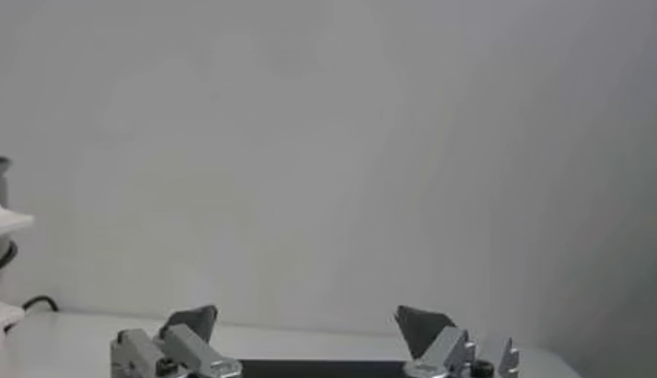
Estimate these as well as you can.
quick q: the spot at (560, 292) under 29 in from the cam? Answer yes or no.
Yes
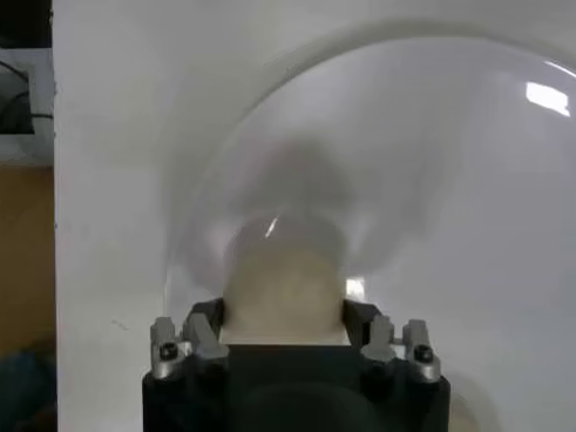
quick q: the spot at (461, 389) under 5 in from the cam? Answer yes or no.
No
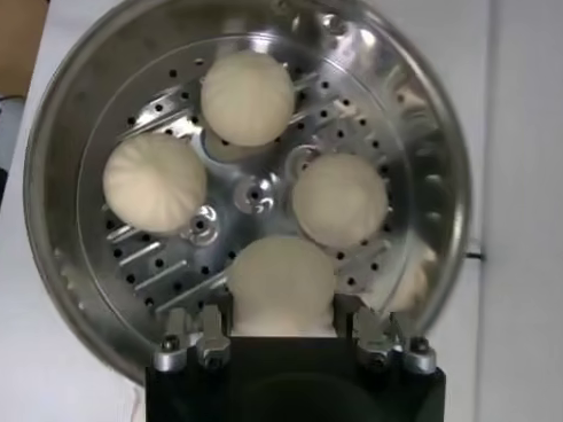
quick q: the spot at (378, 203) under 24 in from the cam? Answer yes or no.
Yes
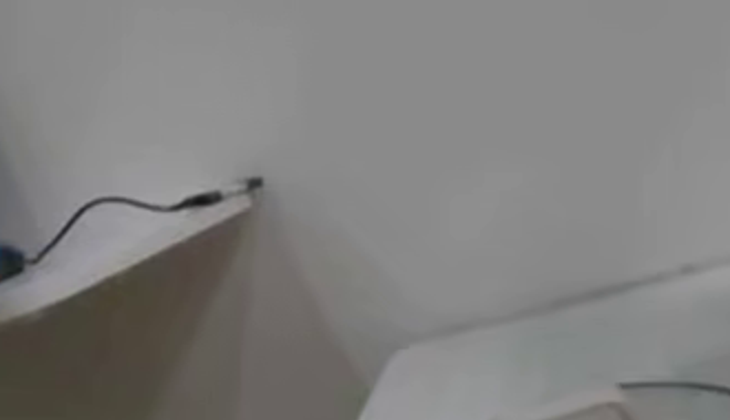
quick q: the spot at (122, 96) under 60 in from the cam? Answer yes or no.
Yes
